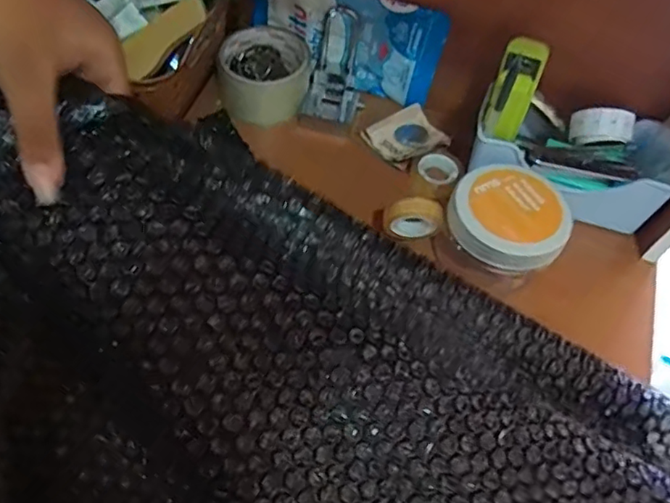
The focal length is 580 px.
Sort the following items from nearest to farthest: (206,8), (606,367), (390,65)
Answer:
(606,367) < (206,8) < (390,65)

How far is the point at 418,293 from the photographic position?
38.1 cm

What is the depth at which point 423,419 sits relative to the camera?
1.043ft

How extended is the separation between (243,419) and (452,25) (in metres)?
0.391

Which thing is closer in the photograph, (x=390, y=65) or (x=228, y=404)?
(x=228, y=404)

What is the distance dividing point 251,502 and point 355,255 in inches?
6.33

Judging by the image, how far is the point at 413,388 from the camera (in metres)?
0.319

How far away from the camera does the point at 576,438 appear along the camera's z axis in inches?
13.89

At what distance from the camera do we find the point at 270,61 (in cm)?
54.7

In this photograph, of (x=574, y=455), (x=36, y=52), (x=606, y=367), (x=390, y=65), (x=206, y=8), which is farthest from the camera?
(x=390, y=65)

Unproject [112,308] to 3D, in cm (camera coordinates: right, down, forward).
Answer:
(-11.4, 2.9, 29.1)

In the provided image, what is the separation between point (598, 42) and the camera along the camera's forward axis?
501 mm

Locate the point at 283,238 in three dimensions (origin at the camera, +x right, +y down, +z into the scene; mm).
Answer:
(-32, -8, 359)

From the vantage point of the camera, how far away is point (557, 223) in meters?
0.443

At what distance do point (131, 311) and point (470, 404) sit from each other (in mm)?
193

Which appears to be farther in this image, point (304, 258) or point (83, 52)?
point (304, 258)

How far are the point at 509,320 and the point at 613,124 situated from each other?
0.204 m

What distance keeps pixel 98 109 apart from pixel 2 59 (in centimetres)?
5.3

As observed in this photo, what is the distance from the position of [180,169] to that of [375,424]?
0.188 m

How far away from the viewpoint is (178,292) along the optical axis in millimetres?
295

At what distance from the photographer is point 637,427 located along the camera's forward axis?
40.9cm

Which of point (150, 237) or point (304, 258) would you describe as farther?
point (304, 258)

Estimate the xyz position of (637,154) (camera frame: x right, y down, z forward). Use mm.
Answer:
(252, -81, 507)
